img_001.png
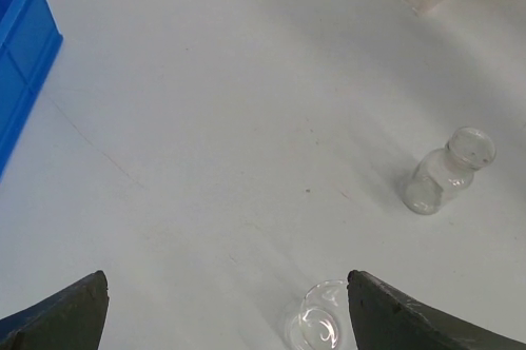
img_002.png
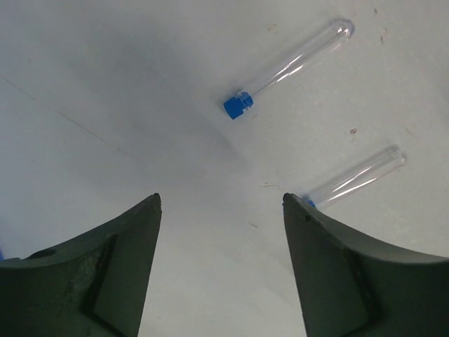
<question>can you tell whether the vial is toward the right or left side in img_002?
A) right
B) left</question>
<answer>A</answer>
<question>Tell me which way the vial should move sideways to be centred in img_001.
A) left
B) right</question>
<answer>A</answer>
